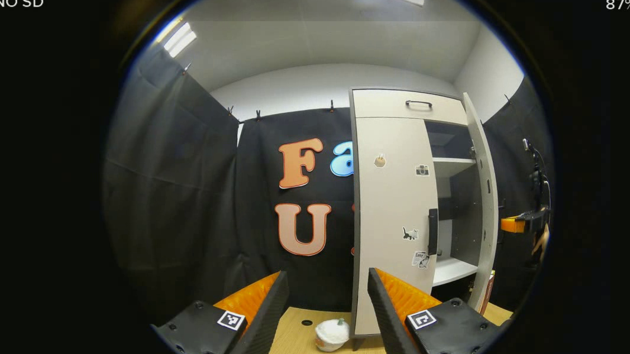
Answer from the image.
Depth of the shoe cabinet near (414, 210) from the viewer? Give it in m. 0.474 metres
Who's closer to the camera, the shelves near (454, 163) or the spot at (326, 62)? the shelves near (454, 163)
Which is closer to the camera if you compare the spot at (252, 55) and the spot at (436, 120)? the spot at (436, 120)
Tell me how far into the scene the spot at (425, 97) sits, measured from the camera. Give it in m. 0.584 metres
the depth at the spot at (451, 252)? Give it in m. 0.662 metres
